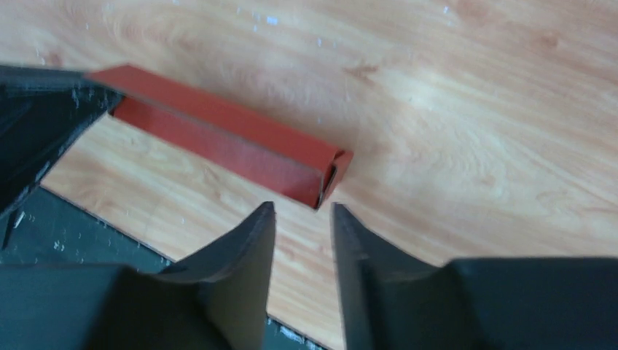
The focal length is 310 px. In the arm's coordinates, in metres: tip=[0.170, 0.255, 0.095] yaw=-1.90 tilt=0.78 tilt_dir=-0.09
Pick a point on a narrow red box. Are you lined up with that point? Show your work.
Narrow red box: at (290, 162)
Spot straight below the gripper: (325, 183)
Gap right in the picture ≈ 0.000 m
Gap up in the picture ≈ 0.023 m
Picture right, in the arm's axes = (cos(yaw), sin(yaw)) = (cos(-1.90), sin(-1.90)) = (-0.323, -0.946)
Picture up, in the arm's axes = (-sin(yaw), cos(yaw)) = (0.946, -0.323)
Move = gap right * picture right + gap up * picture up = 0.000 * (-0.323, -0.946) + 0.023 * (0.946, -0.323) = (0.022, -0.007) m
Target = tip + move = (0.170, 0.255) + (0.022, -0.007) = (0.192, 0.248) m
Distance to move = sqrt(0.022^2 + (-0.007)^2) = 0.023 m
Lined up (within 0.02 m)? 0.023 >= 0.02, so no
